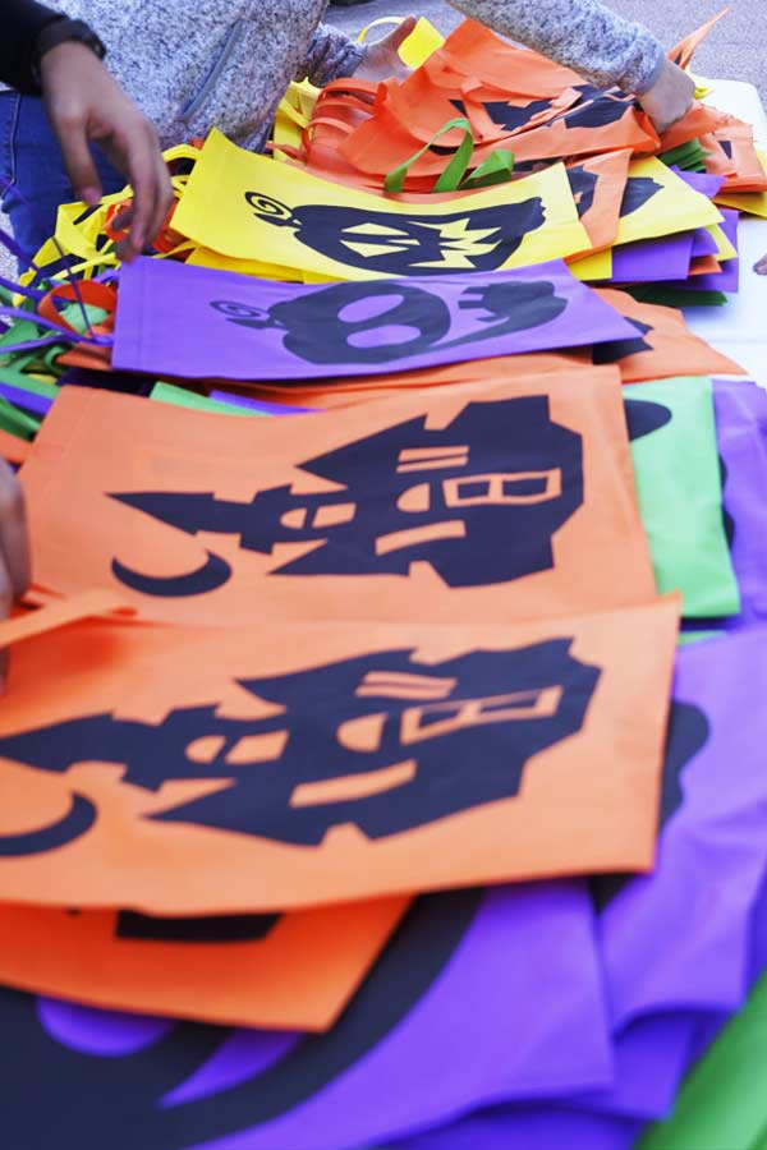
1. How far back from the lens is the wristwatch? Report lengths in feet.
5.0 feet
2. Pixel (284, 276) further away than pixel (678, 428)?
Yes
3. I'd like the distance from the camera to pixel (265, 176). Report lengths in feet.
6.3 feet
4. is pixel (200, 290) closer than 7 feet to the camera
Yes
